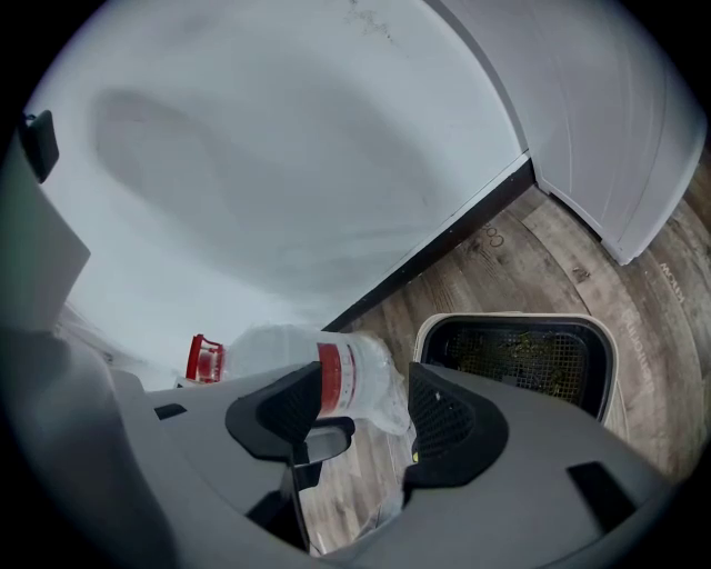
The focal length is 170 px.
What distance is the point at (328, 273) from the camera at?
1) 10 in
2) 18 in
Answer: 2
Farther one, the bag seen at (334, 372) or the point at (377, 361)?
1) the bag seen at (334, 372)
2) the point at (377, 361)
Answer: 2
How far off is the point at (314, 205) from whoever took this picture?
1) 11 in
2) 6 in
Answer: 1
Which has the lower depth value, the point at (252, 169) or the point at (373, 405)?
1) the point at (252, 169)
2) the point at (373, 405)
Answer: 1
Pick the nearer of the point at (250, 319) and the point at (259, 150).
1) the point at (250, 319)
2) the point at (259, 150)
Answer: 2
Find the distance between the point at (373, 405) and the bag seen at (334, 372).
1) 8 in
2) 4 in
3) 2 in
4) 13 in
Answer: 1
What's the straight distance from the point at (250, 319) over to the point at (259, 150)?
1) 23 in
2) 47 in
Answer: 1
